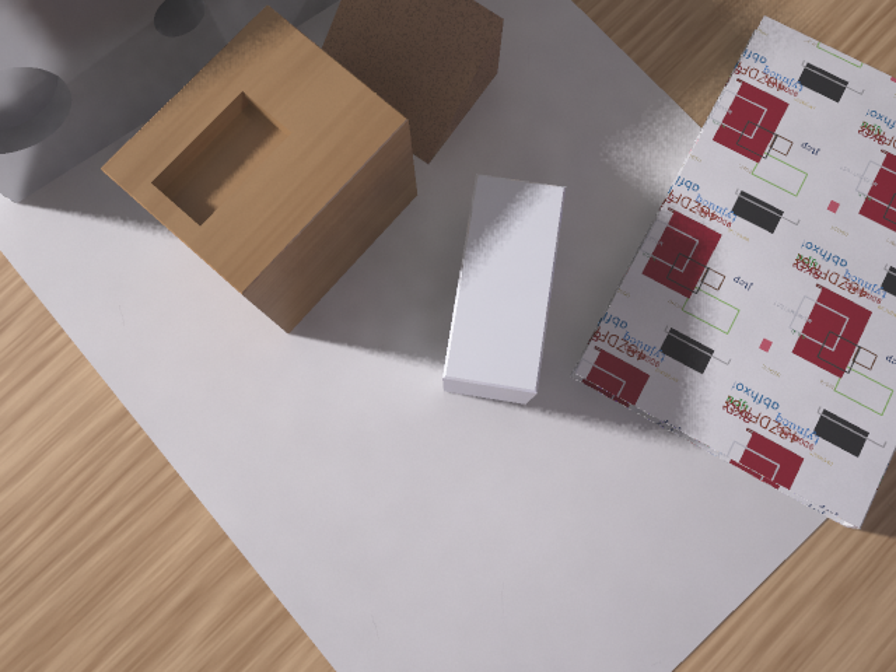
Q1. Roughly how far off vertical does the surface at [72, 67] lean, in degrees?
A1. 0

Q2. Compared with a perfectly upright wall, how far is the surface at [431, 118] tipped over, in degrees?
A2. 53

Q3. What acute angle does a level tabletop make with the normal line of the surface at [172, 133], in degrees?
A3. 90

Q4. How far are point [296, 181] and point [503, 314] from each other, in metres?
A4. 0.09

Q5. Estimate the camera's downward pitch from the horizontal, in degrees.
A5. 79

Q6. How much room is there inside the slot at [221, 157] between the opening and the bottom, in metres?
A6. 0.01

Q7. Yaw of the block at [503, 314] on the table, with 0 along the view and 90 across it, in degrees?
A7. 10

